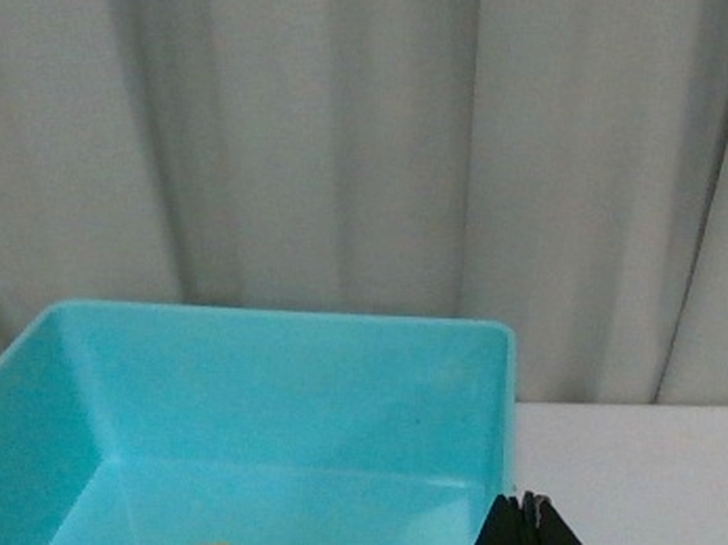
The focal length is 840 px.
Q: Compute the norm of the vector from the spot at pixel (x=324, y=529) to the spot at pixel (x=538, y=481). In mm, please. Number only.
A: 125
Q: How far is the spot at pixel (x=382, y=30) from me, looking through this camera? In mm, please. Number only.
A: 404
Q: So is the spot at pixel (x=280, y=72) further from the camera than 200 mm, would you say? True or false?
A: true
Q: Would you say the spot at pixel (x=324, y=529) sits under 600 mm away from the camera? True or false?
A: true
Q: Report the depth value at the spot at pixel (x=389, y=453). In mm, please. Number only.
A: 457
